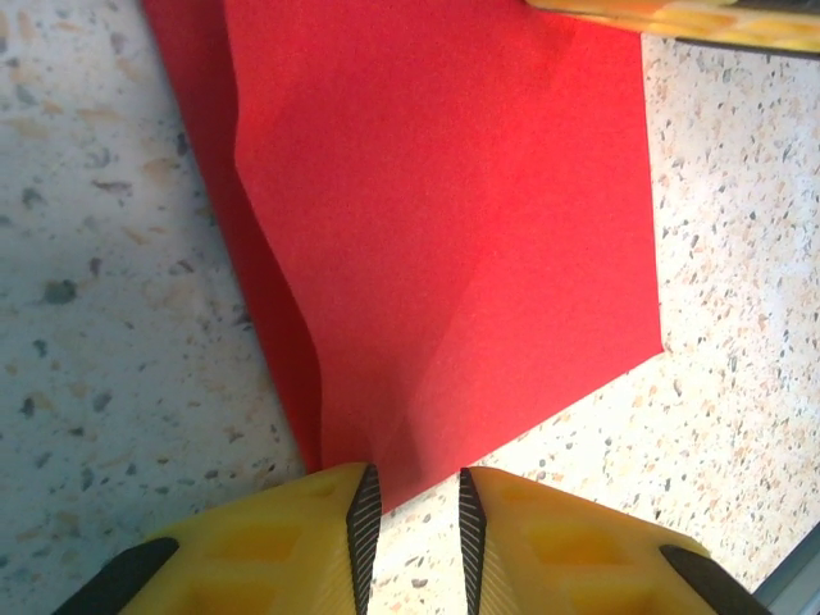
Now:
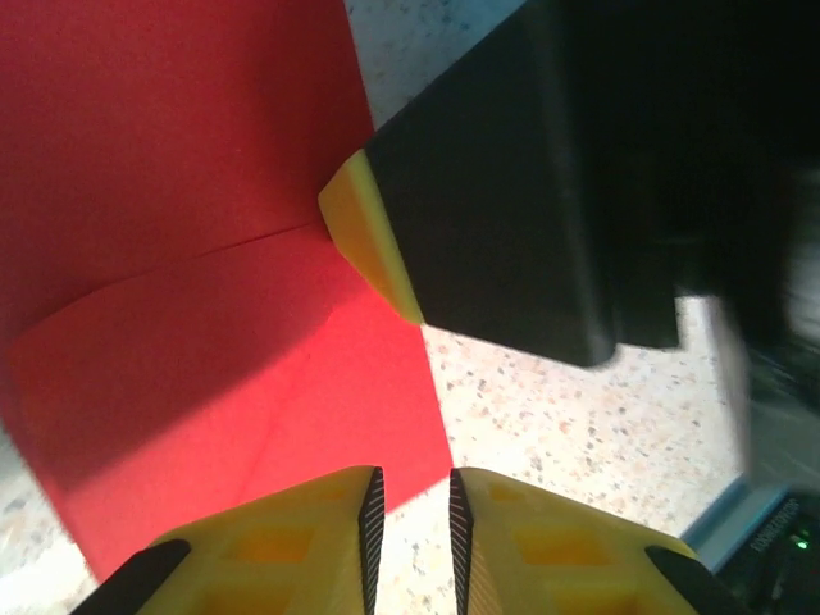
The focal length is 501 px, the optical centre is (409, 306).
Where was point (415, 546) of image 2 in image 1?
[608, 440]
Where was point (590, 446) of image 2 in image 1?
[782, 354]
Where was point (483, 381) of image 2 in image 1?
[697, 236]
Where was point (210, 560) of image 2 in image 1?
on the gripper
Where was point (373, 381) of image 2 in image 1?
[593, 202]
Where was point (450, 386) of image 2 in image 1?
[666, 233]
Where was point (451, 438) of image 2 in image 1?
[659, 305]
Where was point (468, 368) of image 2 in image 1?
[685, 214]
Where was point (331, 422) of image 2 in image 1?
[546, 245]
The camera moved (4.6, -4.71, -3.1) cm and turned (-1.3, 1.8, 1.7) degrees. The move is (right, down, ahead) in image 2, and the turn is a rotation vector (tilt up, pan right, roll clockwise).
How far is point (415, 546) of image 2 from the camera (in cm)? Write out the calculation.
Same point in image 1: (608, 440)
Lens distortion: small
Corrected for the turn = (608, 440) rotated by (1.3, -1.8, -1.7) degrees = (593, 421)
Parallax in x = 593 − 415 = 178 px
Pixels from centre = 593 − 409 = 184 px
Depth = (focal length × move right − pixels from centre × move ahead) ÷ parallax = (501 × 4.6 − 184 × (-3.1)) ÷ 178 = (2304.6 − (-570.4)) ÷ 178 = 2875 ÷ 178 = 16.2 cm
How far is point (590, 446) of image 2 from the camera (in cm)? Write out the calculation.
Same point in image 1: (782, 354)
Lens distortion: small
Corrected for the turn = (782, 354) rotated by (1.3, -1.8, -1.7) degrees = (759, 331)
Parallax in x = 759 − 590 = 169 px
Pixels from centre = 759 − 409 = 350 px
Depth = (focal length × move right − pixels from centre × move ahead) ÷ parallax = (501 × 4.6 − 350 × (-3.1)) ÷ 169 = (2304.6 − (-1085)) ÷ 169 = 3389.6 ÷ 169 = 20.1 cm
